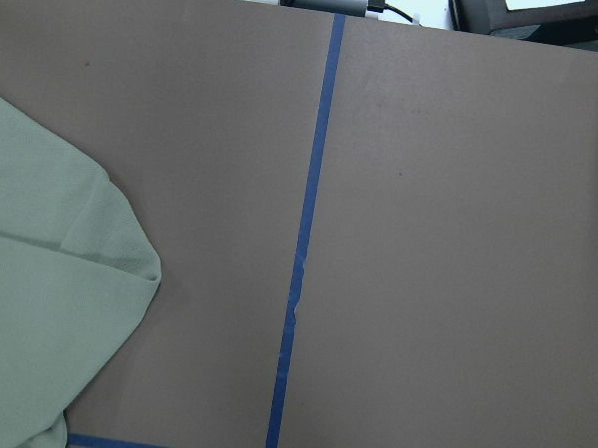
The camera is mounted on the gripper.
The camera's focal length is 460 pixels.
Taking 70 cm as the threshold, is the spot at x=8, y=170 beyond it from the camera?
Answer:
No
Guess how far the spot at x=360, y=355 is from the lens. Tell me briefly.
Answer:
39.7 cm from the camera.
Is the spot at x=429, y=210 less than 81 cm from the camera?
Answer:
Yes
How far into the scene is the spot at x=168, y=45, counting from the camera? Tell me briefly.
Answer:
Maybe 41.5 cm.
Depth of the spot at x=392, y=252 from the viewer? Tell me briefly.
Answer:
Looks like 40.4 cm.
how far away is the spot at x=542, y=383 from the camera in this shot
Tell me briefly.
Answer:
Somewhere near 39.7 cm.
